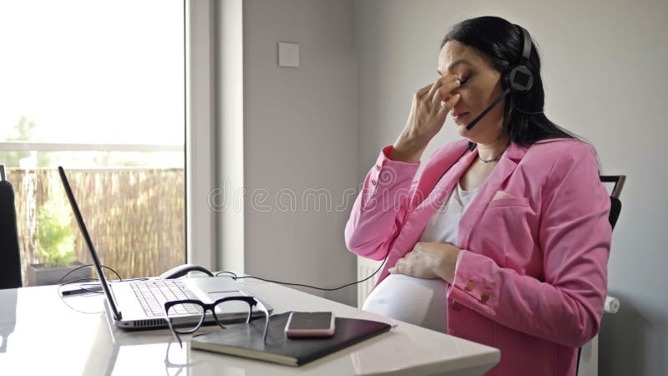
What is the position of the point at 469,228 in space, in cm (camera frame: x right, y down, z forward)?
(27, 8, 131)

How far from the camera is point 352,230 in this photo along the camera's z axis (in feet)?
5.02

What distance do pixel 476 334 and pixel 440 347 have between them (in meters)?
0.41

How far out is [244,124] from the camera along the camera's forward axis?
250 cm

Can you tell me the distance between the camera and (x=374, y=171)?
1480 mm

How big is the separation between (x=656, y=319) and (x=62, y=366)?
4.38 feet

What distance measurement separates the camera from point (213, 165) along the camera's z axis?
2689mm

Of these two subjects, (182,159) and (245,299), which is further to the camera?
(182,159)

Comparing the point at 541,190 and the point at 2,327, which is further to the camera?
the point at 541,190

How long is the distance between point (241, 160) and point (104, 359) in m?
1.71

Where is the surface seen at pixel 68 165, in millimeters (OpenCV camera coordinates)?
(-981, -82, 2443)

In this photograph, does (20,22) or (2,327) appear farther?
(20,22)

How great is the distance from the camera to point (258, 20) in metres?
2.52

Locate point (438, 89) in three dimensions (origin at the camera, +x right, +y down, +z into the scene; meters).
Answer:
(0.22, -0.21, 1.40)

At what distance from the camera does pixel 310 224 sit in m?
2.68

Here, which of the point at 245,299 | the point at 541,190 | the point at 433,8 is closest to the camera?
the point at 245,299

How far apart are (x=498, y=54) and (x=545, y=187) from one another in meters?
0.32

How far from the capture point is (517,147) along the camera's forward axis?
1.37 meters

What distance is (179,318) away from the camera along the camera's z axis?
3.15 feet

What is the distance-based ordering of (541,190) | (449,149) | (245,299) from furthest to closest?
(449,149)
(541,190)
(245,299)

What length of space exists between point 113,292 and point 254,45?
154 centimetres

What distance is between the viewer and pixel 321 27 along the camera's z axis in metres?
2.66

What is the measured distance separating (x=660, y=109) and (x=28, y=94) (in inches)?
79.9
